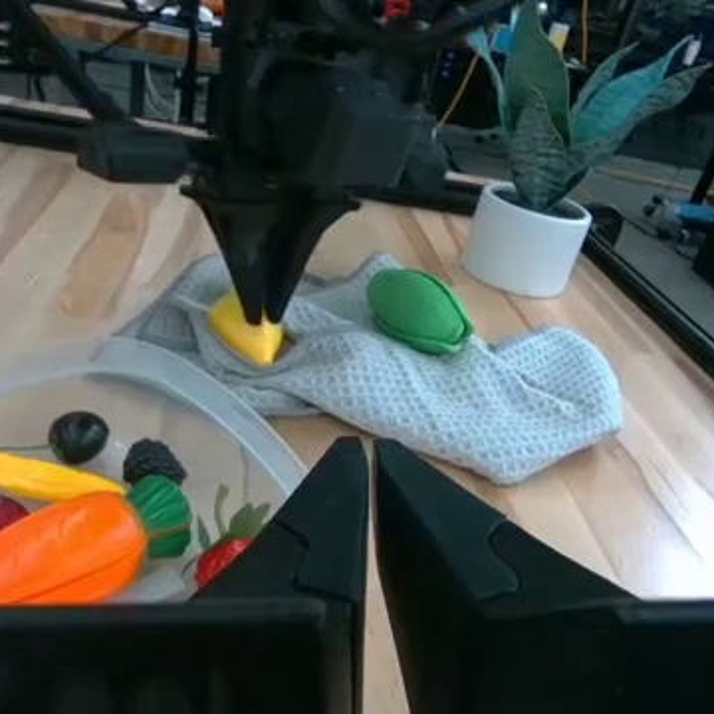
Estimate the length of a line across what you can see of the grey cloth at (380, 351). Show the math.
Actual size ~ 29.2 cm
Opposite edges: (169, 289), (622, 422)
Apparent size = sqrt((622 - 169)**2 + (422 - 289)**2) = 472 px
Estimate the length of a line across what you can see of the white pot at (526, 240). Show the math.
Actual size ~ 9.3 cm
Opposite edges: (473, 228), (576, 255)
Apparent size = sqrt((576 - 473)**2 + (255 - 228)**2) = 106 px
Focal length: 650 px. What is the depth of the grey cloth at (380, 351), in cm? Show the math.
Depth = focal length * actual size / apparent size = 650 * 29.2 / 472 = 40.2 cm
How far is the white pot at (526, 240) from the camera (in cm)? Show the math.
Depth = focal length * actual size / apparent size = 650 * 9.3 / 106 = 57.0 cm
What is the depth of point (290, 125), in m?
0.275
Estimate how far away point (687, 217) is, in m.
3.912
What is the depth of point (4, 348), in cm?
36.6
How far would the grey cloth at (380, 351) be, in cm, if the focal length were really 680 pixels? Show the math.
Depth = focal length * actual size / apparent size = 680 * 29.2 / 472 = 42.1 cm
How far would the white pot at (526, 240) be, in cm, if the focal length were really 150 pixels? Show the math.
Depth = focal length * actual size / apparent size = 150 * 9.3 / 106 = 13.2 cm
